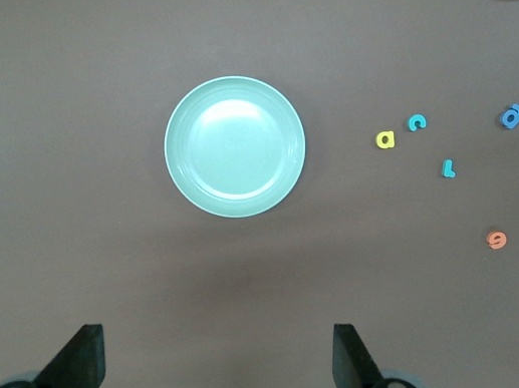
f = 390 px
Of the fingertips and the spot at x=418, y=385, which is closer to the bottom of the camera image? the spot at x=418, y=385
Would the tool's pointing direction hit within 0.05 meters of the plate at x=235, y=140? no
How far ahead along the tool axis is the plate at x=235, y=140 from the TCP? around 0.409 meters
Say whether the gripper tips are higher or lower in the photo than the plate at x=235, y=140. lower
